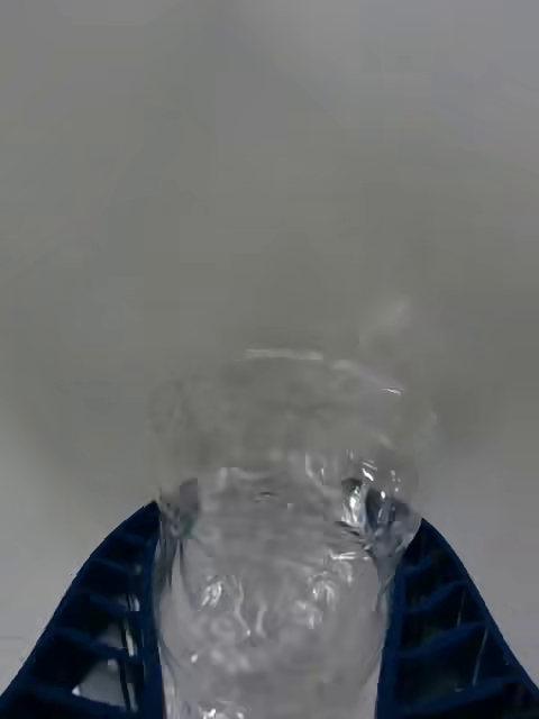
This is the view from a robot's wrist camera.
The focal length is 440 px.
- Is the surface at (158,299) out past 3 inches from the camera?
Options: No | Yes
- Yes
- Please report the distance between the lens and the surface at (33,114).
Options: 5.0 inches | 7.3 inches | 10.8 inches | 15.8 inches
- 5.0 inches
- Along the viewing direction, how far away is the surface at (505,355)?
Options: 3.0 inches | 4.9 inches
- 4.9 inches
- Is the gap between the camera and the surface at (429,233) smaller than 2 inches?
Options: Yes | No
- No
- From where this photo was taken, how far away is the surface at (284,151)?
Options: 2.6 inches | 4.8 inches | 1.4 inches
- 4.8 inches
- distance from camera to the surface at (34,36)?
Options: 2.5 inches | 1.3 inches | 4.8 inches
- 4.8 inches
- Need depth of the surface at (84,80) from the camera.
Options: 4.9 inches | 9.6 inches | 2.5 inches
- 4.9 inches
